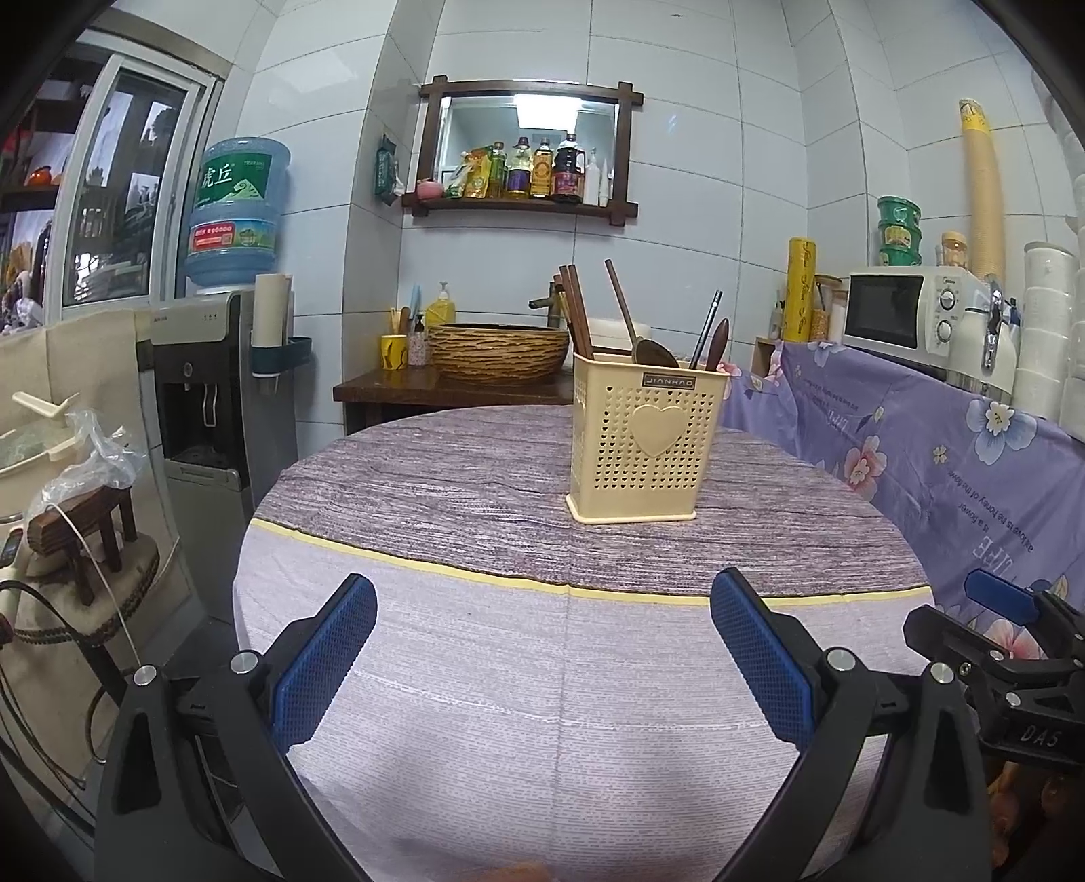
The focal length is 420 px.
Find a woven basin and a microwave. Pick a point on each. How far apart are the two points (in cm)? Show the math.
Woven basin: at (476, 353), depth ≈ 95.2 cm
Microwave: at (883, 311), depth ≈ 76.5 cm
Gap in the image plane ≈ 105.3 cm
Depth gap = 95.2 - 76.5 = 18.7 cm
Total distance = √(gap in the image plane² + depth gap²) = √(105.3² + 18.7²) = 106.9 cm
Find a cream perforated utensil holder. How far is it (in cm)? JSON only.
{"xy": [642, 424], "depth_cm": 36.3}
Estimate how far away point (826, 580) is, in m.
0.301
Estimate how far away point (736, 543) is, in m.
0.368
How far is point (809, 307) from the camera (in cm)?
107.6
